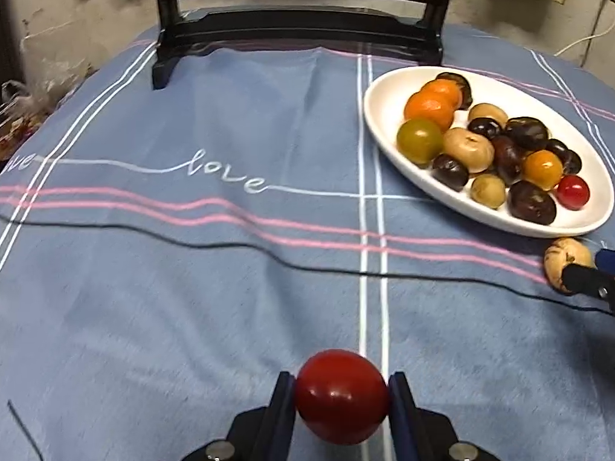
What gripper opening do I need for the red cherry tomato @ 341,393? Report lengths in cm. My estimate is 3 centimetres.
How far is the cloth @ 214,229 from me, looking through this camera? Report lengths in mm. 240 millimetres or so.
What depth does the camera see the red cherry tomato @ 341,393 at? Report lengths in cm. It's 11 centimetres away.
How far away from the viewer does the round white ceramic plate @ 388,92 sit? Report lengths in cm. 33 centimetres.
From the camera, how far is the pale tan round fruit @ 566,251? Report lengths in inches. Approximately 9 inches.
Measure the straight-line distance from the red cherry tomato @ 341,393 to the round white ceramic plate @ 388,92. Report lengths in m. Looks like 0.32 metres.
